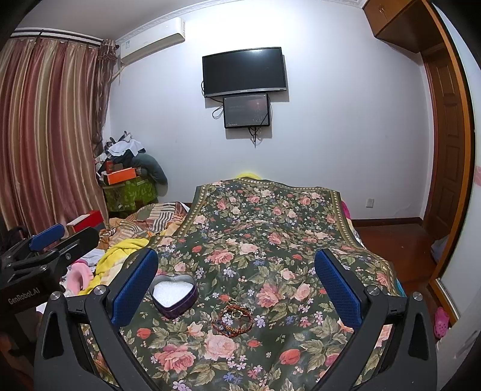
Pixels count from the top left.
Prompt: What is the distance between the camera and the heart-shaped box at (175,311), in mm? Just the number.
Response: 289

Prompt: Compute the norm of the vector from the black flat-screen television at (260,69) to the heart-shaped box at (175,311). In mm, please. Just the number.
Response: 1700

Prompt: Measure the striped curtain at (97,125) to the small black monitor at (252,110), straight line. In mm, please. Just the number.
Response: 1780

